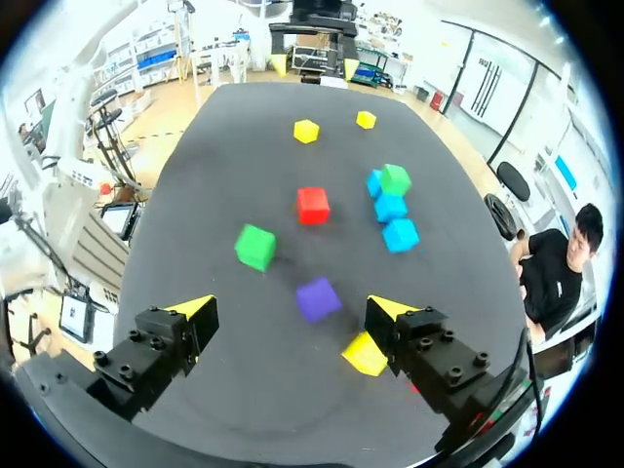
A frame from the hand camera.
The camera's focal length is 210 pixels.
Question: Find the distance between point <198, 179> and the camera. I need it in m.
Answer: Approximately 0.27 meters

Question: I'm checking: point <194, 189> further than 0.14 meters from the camera? Reply YES or NO.
Answer: YES

Question: From the camera's point of view, is point <340, 316> or point <159, 157> farther away?
Answer: Point <159, 157>

Question: camera-to-point <354, 118> minus camera-to-point <202, 235> in m?
Answer: Approximately 0.21 meters

Question: What distance separates point <409, 279> from the camera in m?
Answer: Approximately 0.22 meters

